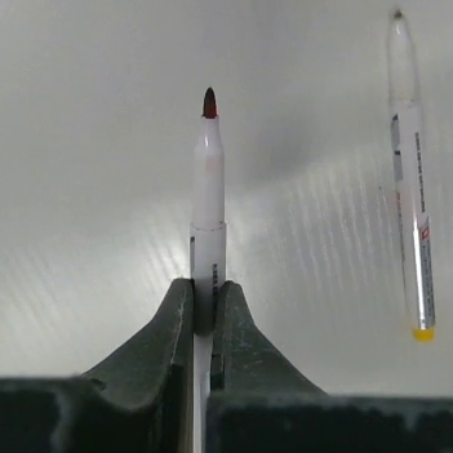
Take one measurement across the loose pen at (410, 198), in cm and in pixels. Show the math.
Real size ≈ 13.2 cm
Edge pixels: (399, 9), (420, 341)
Apparent size = sqrt((420 - 399)^2 + (341 - 9)^2) = 333 px
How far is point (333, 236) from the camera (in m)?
0.198
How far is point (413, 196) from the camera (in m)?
0.187
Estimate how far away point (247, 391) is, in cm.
7.3
